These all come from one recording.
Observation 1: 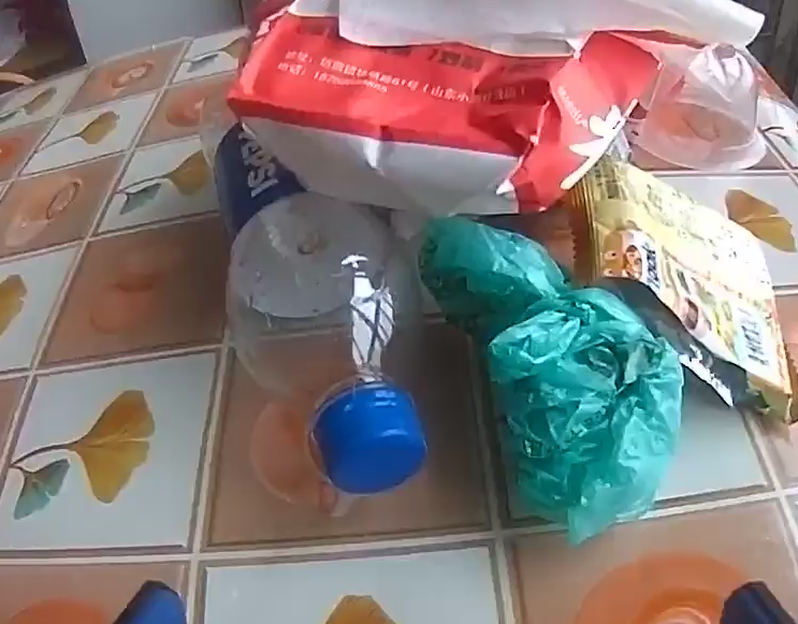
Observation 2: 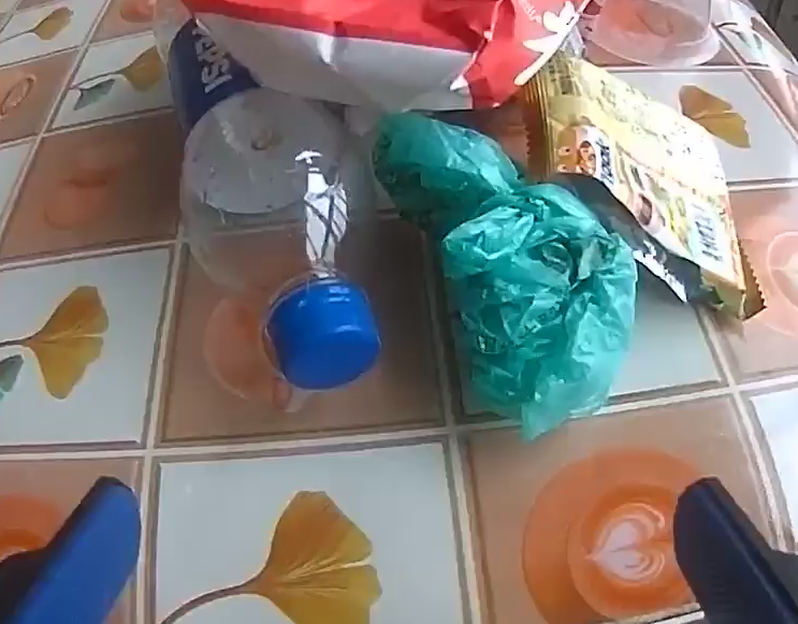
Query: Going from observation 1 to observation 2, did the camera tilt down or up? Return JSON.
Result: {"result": "down"}
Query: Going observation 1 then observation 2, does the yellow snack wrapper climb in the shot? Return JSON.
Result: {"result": "yes"}
